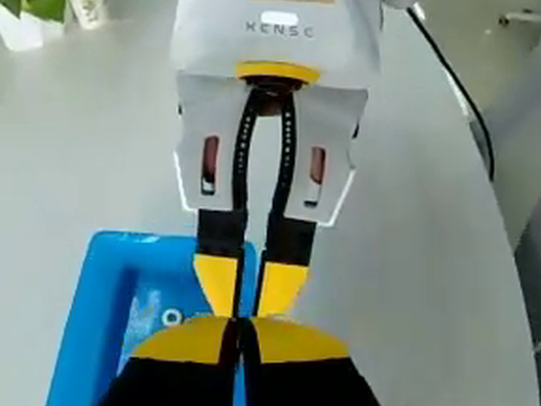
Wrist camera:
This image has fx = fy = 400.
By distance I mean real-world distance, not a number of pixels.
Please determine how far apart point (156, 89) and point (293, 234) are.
Looks like 341 millimeters.
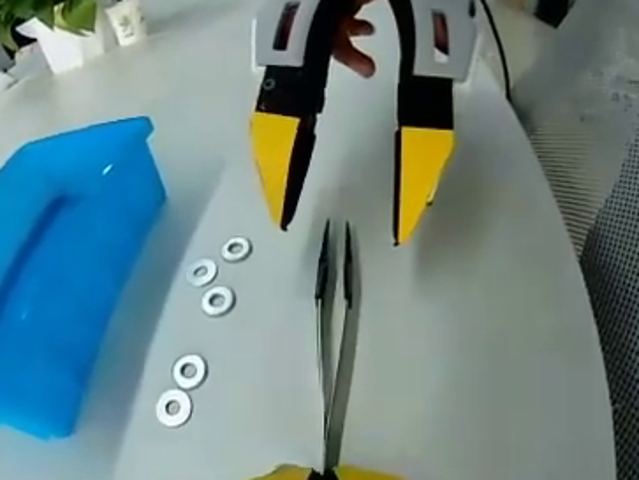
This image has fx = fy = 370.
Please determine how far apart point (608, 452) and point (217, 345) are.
Looks like 177 millimeters.
